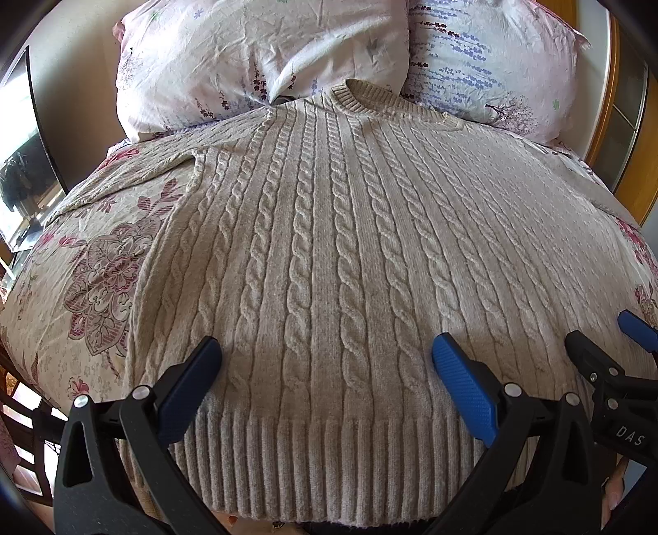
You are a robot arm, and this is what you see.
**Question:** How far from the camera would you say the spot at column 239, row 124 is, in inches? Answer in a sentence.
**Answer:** The spot at column 239, row 124 is at a depth of 11.5 in.

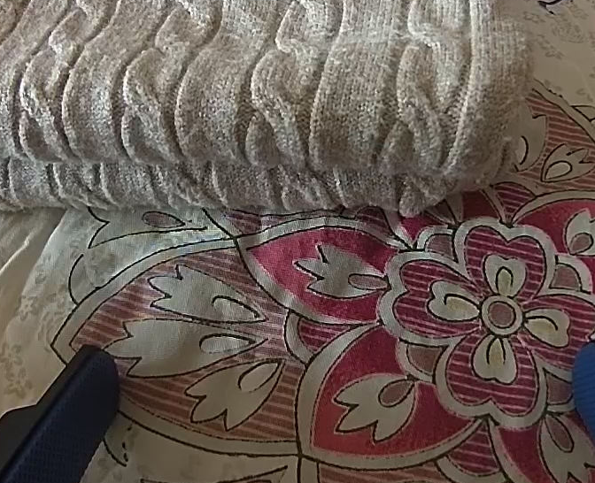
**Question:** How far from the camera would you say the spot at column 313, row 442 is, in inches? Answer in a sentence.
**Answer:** The spot at column 313, row 442 is at a depth of 4.2 in.

